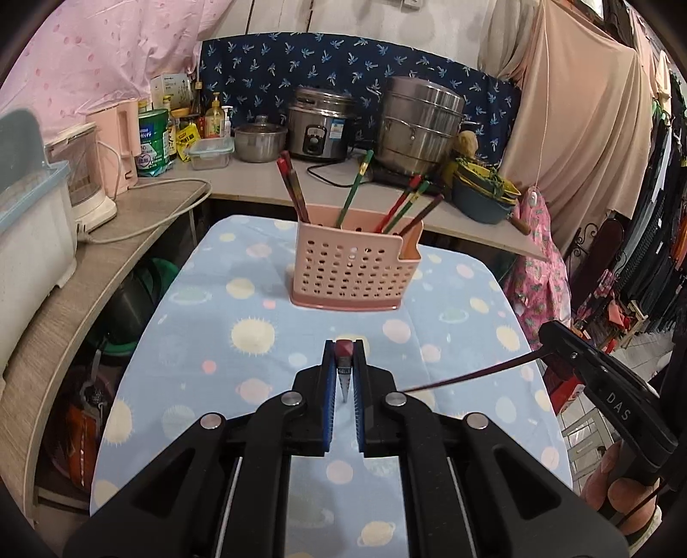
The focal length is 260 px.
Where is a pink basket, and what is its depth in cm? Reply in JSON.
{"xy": [351, 268], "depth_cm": 36.8}
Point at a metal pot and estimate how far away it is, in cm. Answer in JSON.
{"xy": [258, 142], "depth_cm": 74.2}
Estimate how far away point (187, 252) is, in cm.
68.0
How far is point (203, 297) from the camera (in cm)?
37.3
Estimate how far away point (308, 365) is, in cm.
33.1
